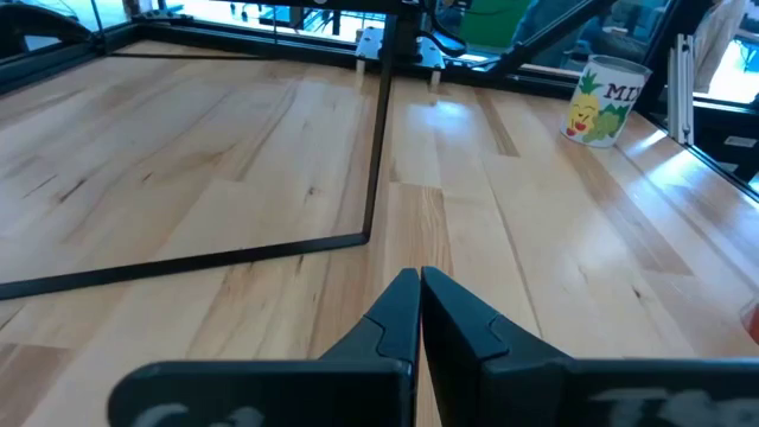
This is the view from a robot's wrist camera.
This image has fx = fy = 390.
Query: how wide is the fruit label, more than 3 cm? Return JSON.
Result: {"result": true}
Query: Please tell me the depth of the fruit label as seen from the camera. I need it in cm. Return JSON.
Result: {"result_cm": 40.2}
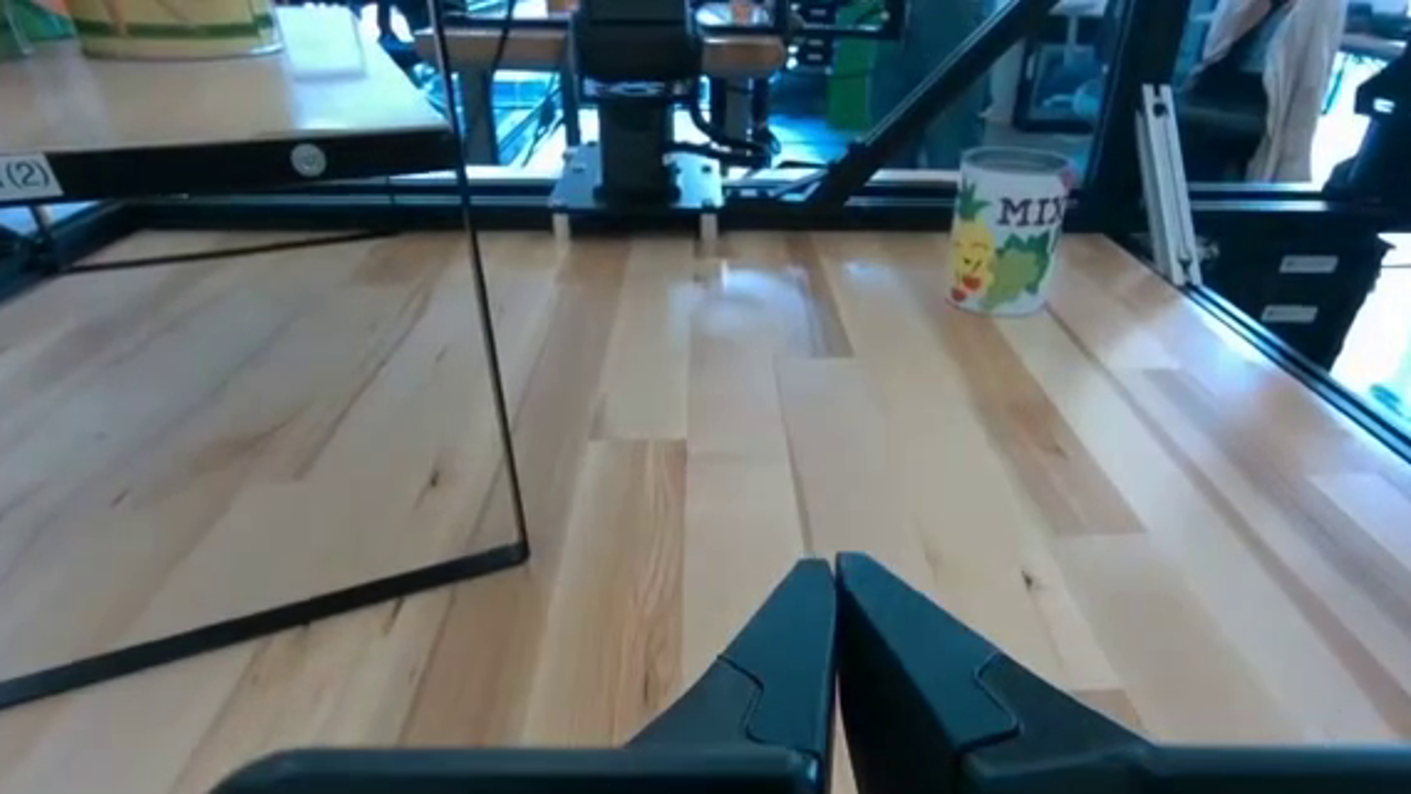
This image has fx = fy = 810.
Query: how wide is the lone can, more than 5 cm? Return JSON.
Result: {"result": true}
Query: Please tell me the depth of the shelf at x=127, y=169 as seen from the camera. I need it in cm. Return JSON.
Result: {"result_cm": 18.0}
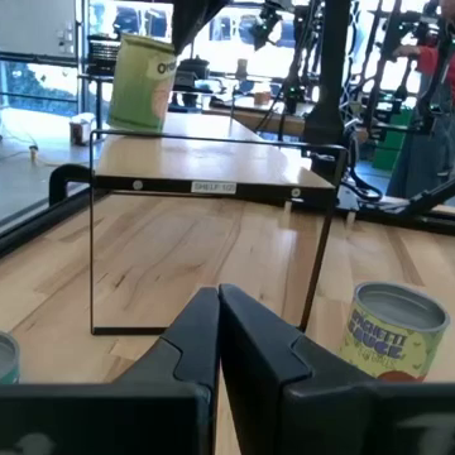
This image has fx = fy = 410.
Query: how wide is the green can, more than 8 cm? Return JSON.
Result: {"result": false}
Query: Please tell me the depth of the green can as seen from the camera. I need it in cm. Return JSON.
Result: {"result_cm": 43.2}
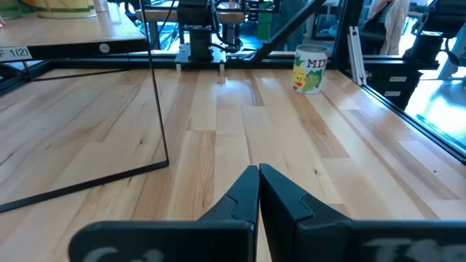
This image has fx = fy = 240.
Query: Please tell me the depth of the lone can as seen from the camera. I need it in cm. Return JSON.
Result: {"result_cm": 44.8}
